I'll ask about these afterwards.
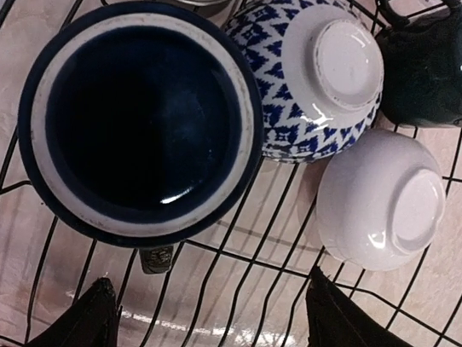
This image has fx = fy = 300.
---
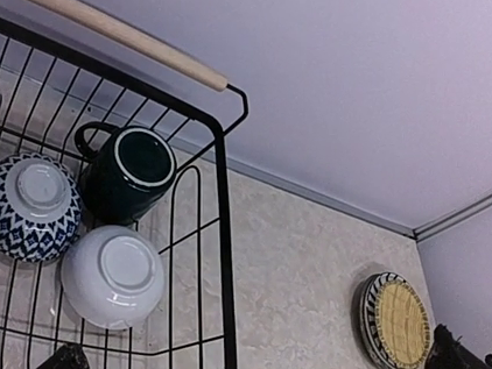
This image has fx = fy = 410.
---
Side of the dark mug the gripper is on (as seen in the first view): left
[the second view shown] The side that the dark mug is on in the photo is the left.
